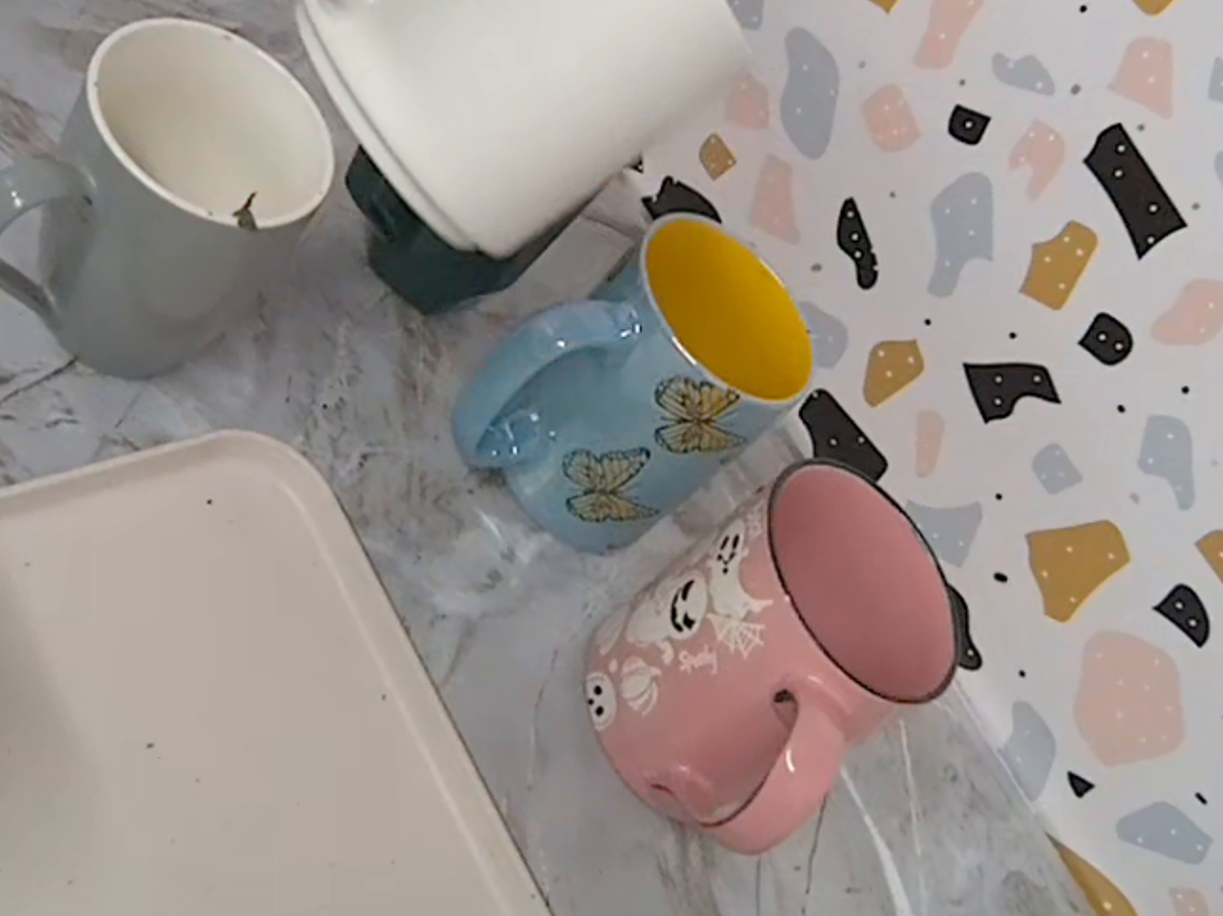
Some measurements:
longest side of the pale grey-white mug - 11.2 cm.
